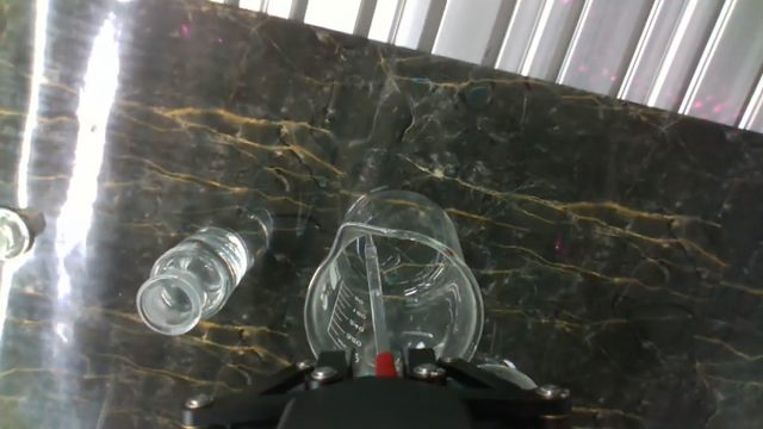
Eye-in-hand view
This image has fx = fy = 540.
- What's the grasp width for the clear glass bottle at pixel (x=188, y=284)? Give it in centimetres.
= 4.3
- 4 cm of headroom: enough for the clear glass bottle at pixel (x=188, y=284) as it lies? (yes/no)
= no
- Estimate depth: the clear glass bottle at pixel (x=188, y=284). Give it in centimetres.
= 28.9
